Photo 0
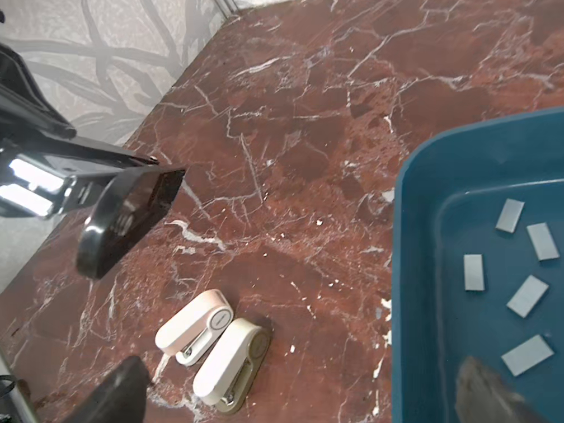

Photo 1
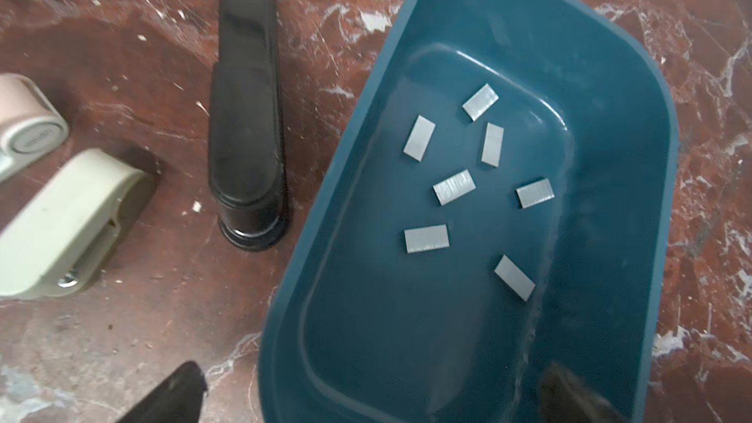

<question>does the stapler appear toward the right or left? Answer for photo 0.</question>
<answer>left</answer>
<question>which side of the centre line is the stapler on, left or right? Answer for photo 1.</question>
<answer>left</answer>
